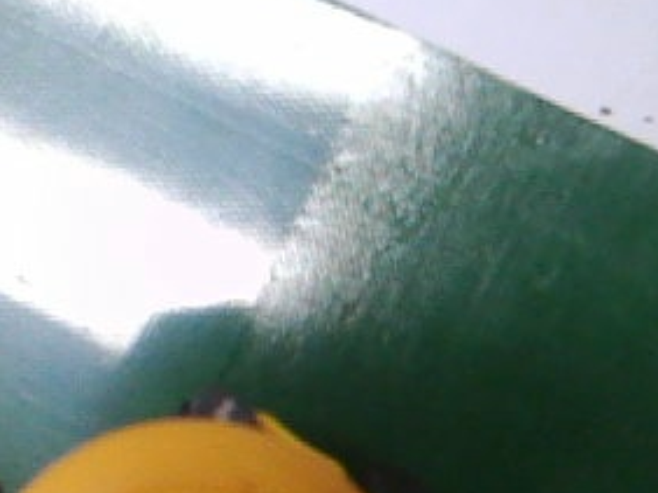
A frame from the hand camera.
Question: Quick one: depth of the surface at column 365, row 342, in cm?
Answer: 16.1 centimetres from the camera.

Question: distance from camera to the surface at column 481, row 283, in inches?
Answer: Depth: 6.4 inches.

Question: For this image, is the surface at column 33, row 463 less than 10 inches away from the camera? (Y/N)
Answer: Y.

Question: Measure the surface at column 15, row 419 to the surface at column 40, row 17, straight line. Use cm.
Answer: Straight line: 5.9 centimetres.

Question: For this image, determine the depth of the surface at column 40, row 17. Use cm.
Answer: 16.4 centimetres, roughly.

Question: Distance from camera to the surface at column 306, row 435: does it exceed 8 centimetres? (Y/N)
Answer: Y.

